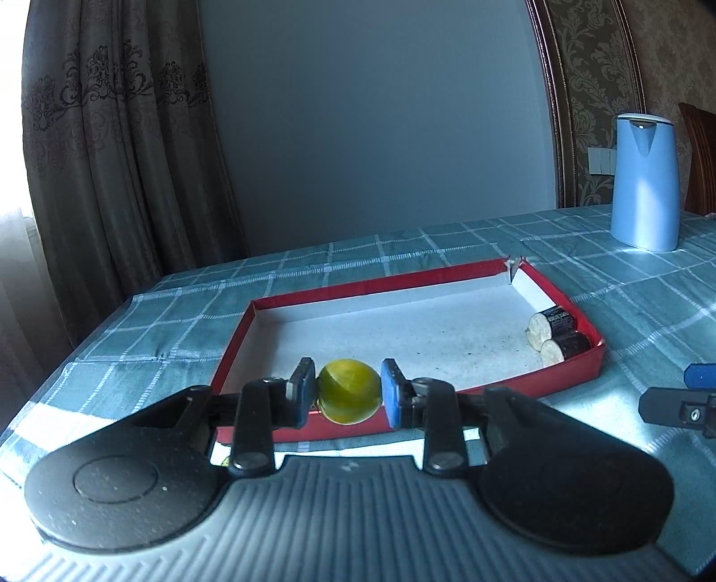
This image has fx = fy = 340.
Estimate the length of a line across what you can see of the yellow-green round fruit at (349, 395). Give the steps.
Physical span ≈ 3.0 cm
Endpoints: (349, 358), (349, 425)
Apparent span = 425 - 358 = 67 px
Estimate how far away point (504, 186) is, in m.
1.062
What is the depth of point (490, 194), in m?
1.089
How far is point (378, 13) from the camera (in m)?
0.906
